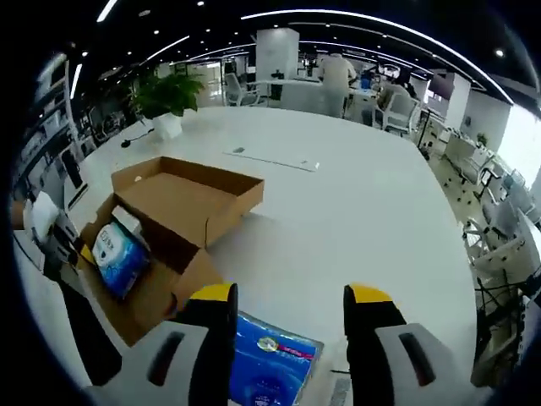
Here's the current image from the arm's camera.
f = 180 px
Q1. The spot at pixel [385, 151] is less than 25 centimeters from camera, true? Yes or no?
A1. No

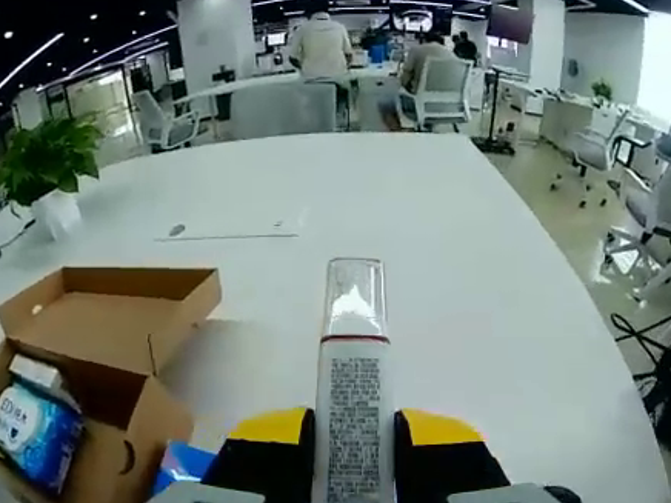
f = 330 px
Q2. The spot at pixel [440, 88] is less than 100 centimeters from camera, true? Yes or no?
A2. No

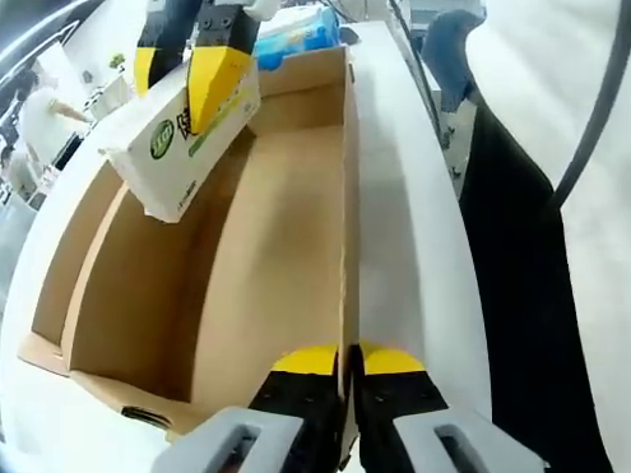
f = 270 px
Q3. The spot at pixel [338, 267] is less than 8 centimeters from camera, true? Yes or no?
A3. No

